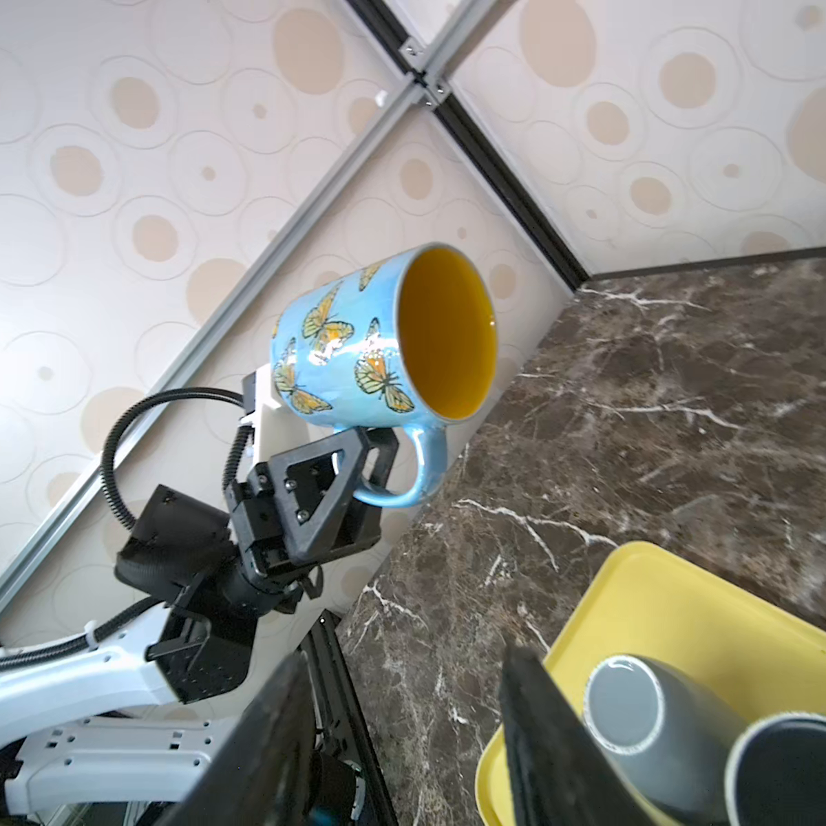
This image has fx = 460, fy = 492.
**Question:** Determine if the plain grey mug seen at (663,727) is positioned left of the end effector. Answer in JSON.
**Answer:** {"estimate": false}

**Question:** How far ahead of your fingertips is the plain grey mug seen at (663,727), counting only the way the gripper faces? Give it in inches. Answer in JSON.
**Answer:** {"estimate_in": 3.7}

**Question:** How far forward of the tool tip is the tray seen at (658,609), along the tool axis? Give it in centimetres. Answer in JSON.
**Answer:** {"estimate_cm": 21.9}

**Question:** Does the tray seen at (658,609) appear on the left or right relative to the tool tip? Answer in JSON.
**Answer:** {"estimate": "right"}

